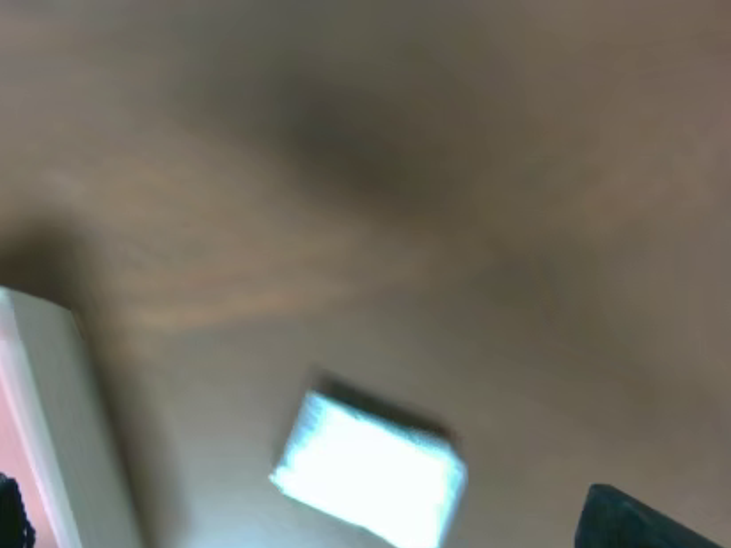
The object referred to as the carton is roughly 10.7 centimeters long.
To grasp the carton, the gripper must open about 7.4 centimeters.
